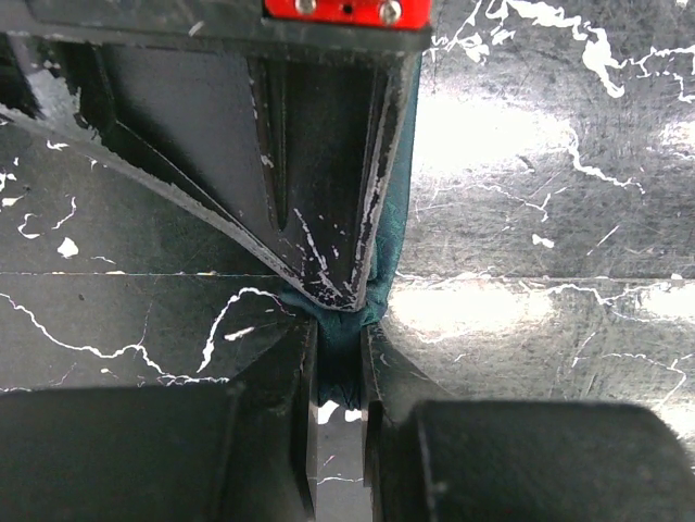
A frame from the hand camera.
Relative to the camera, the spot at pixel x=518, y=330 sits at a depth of 15.9 cm.
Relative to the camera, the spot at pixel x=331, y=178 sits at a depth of 9.1 cm.
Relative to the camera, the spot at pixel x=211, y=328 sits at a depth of 15.3 cm.
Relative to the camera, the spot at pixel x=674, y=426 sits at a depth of 17.3 cm.
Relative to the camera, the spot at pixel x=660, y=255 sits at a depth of 15.5 cm.
